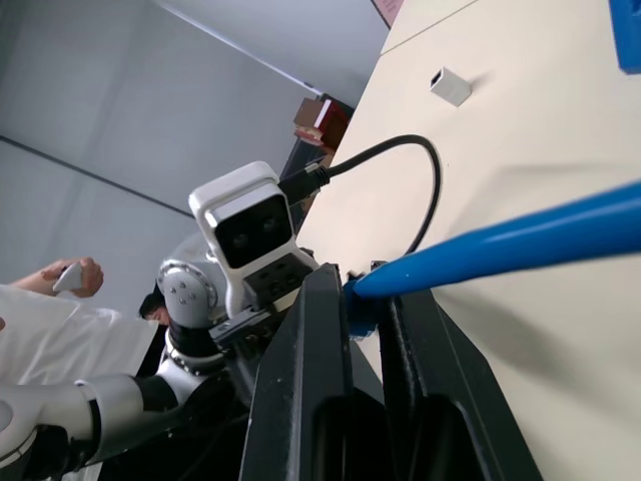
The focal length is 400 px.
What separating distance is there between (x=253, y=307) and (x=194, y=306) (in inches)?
4.30

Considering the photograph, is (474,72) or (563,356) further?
(474,72)

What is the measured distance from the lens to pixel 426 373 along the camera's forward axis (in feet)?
0.203

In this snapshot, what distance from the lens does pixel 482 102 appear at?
1.101ft

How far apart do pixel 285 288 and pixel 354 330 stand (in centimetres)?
12.5

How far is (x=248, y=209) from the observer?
0.625 feet

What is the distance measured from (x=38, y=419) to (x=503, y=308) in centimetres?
30.5

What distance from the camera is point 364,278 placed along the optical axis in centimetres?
8.0

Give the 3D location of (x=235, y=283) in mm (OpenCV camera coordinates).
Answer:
(-44, 24, 217)

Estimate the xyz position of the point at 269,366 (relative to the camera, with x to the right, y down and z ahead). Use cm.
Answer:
(-0.8, 2.1, 6.6)

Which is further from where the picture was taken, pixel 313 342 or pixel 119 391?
pixel 119 391

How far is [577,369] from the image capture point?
184 millimetres

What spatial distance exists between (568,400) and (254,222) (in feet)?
0.560

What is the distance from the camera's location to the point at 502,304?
235 mm

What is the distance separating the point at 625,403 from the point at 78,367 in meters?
1.025

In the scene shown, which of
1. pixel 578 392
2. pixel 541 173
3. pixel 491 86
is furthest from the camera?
pixel 491 86

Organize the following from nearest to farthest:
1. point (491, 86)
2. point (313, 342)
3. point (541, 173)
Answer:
point (313, 342), point (541, 173), point (491, 86)

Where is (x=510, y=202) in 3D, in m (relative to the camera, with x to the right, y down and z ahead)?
(0.129, -0.025, 0.261)

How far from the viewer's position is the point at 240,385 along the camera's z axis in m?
0.201

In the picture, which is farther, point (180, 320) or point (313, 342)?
point (180, 320)

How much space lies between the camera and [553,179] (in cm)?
23.8

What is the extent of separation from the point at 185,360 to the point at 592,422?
0.290 meters

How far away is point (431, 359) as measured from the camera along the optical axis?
2.52 inches
